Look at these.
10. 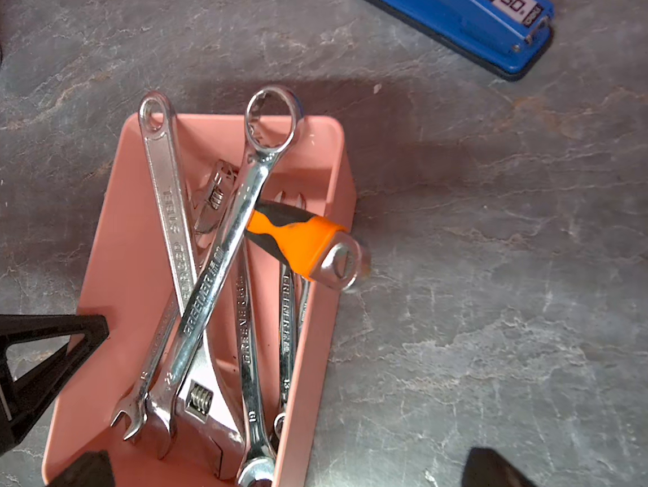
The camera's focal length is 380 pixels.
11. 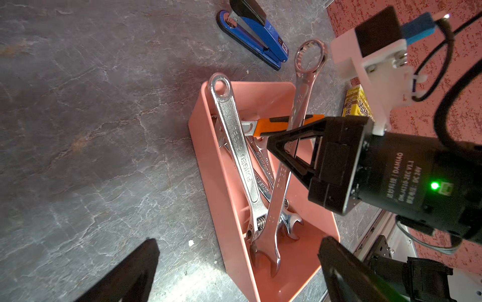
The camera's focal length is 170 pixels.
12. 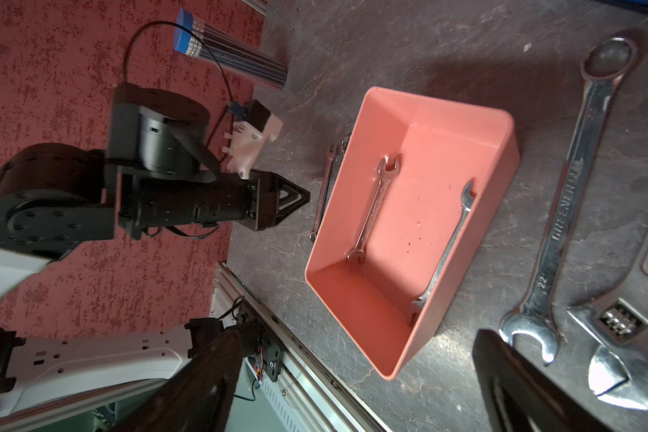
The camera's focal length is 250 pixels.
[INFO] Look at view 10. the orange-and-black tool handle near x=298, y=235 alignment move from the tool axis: Right: 0.7 centimeters, then up: 1.5 centimeters
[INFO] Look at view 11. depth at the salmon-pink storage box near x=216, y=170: 17.8 centimeters
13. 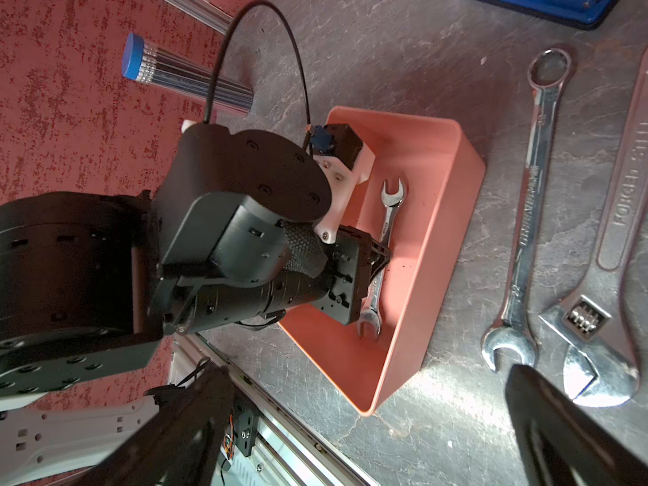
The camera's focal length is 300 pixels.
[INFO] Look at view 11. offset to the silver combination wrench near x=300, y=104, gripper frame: Right: 6.6 centimeters, then up: 4.6 centimeters, then forward: 12.3 centimeters
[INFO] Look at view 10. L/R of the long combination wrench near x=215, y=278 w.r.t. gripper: Left
